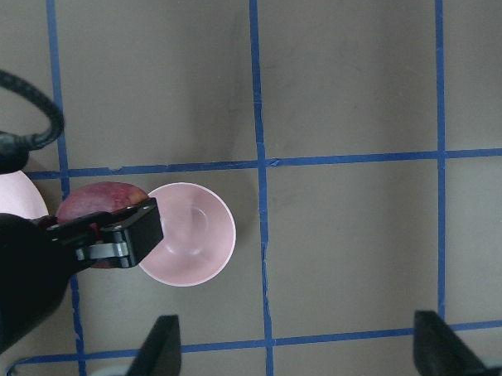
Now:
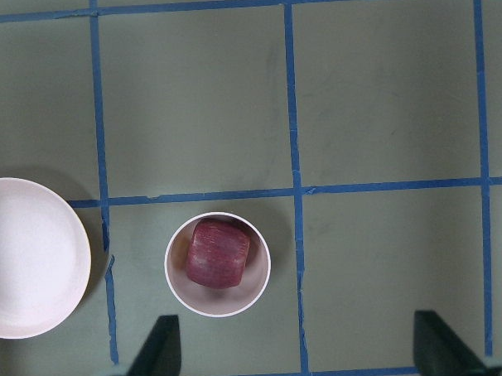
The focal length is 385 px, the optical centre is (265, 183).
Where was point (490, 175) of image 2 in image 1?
[446, 148]
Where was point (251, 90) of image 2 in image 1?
[215, 61]
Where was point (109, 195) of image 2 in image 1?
[69, 167]
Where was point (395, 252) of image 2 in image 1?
[356, 222]
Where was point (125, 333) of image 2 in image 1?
[89, 306]
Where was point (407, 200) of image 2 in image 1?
[367, 173]
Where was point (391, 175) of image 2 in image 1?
[353, 148]
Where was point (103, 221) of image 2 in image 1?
[64, 193]
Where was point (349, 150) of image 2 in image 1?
[313, 123]
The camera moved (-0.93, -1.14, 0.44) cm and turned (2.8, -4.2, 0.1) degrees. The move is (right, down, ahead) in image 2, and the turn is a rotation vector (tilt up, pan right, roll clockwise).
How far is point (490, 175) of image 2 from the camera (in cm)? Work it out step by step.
In image 1: (446, 148)
Lens distortion: small
Without the rotation = (446, 148) rotated by (-2.8, 4.2, -0.1) degrees = (481, 166)
Disparity in x = 481 − 490 = -9 px, too small to triangulate
Depth by eye ≈ 48.3 cm
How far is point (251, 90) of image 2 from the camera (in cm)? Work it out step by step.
In image 1: (215, 61)
Lens distortion: small
Without the rotation = (215, 61) rotated by (-2.8, 4.2, -0.1) degrees = (244, 82)
Disparity in y = 82 − 90 = -8 px, too small to triangulate
Depth by eye ≈ 48.0 cm
